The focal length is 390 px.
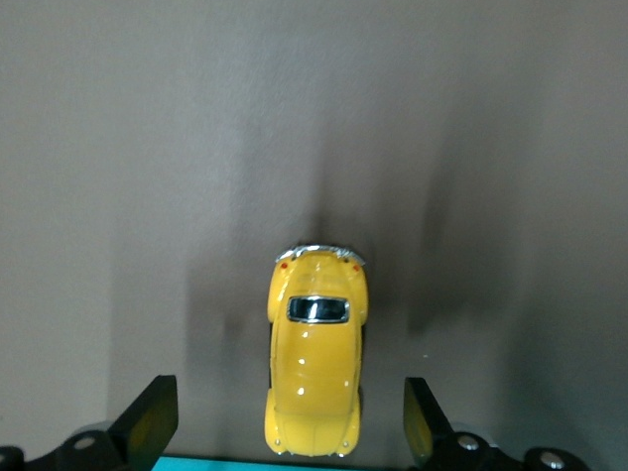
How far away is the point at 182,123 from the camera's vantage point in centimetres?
17.2

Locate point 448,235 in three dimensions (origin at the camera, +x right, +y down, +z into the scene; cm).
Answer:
(6.4, 0.0, 18.1)

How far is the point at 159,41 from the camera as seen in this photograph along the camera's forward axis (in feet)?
0.543

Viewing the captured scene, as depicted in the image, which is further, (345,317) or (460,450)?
(345,317)

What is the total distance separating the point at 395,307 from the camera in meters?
0.189

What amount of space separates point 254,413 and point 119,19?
196 millimetres

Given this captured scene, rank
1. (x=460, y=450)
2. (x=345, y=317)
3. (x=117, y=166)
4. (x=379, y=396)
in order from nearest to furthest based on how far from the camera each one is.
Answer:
(x=460, y=450), (x=345, y=317), (x=117, y=166), (x=379, y=396)

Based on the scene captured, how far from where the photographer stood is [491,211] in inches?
7.05

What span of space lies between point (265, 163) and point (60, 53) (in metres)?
0.100

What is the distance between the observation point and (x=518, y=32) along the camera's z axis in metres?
0.164

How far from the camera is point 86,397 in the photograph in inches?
7.81

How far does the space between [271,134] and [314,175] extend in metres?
0.026

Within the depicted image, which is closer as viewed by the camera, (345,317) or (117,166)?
(345,317)

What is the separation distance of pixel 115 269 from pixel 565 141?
0.218m

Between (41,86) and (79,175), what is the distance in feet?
0.132

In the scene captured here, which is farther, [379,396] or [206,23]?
[379,396]

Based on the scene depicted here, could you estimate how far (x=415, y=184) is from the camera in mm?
177

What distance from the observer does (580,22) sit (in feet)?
0.536

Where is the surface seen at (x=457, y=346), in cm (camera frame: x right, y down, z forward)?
(7.3, 5.6, 19.2)

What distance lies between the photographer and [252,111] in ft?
0.561

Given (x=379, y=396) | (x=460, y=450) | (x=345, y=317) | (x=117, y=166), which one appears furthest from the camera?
(x=379, y=396)

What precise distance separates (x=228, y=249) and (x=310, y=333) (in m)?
0.059

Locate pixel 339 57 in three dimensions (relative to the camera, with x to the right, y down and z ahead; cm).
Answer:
(1.1, -7.7, 16.7)
